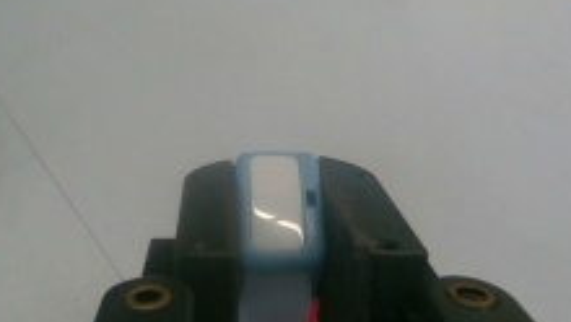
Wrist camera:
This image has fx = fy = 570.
[request] Between the point at (x=99, y=227) and the point at (x=232, y=266), what's closest to the camera?
[reply] point at (x=232, y=266)
[request] From this vantage point, how far off is the point at (x=356, y=16)? Report lengths in centimeters.
[reply] 33
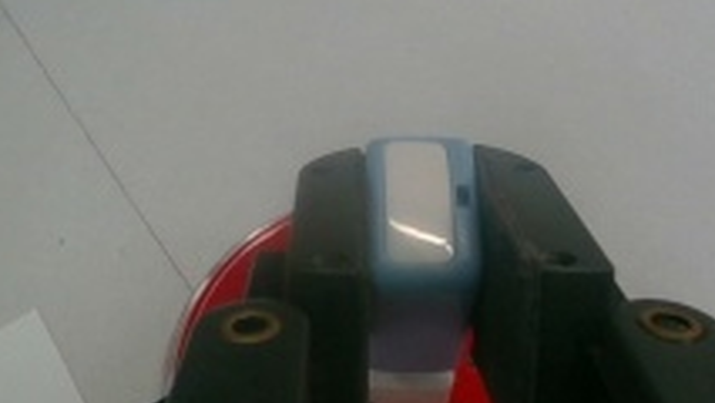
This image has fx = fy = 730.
[request] Between the point at (x=307, y=303) and the point at (x=95, y=219), what's closest to the camera?
[reply] point at (x=307, y=303)
[request] From this vantage point, how far off is the point at (x=646, y=344)? Report lengths in centimeters.
[reply] 7
